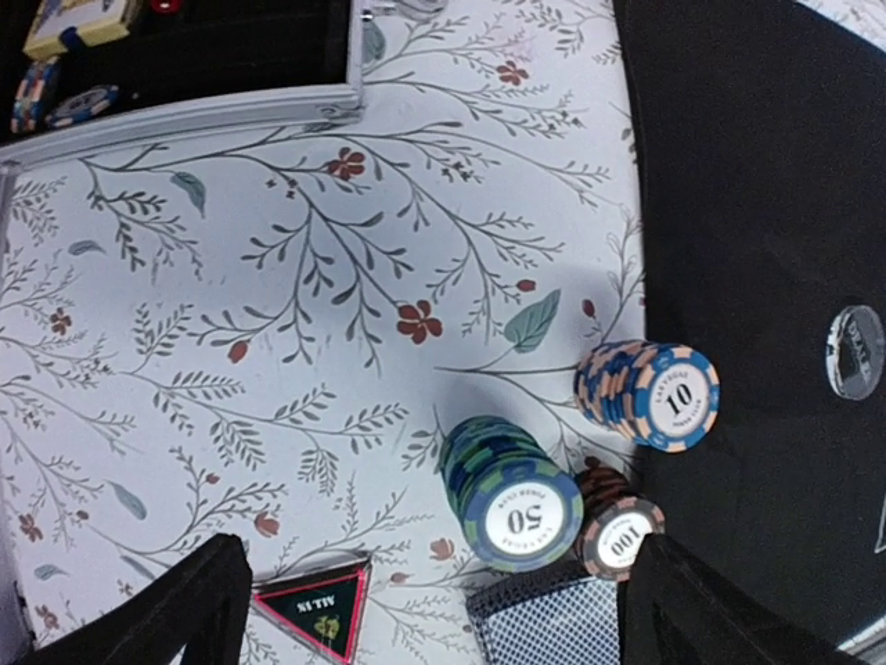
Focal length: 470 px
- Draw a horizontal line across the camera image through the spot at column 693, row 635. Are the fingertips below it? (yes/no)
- No.
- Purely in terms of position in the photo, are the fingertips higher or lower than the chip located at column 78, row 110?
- Lower.
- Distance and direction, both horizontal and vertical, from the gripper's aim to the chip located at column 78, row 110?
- Left: 16.8cm, then up: 10.9cm.
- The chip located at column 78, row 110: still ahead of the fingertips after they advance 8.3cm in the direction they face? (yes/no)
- Yes.
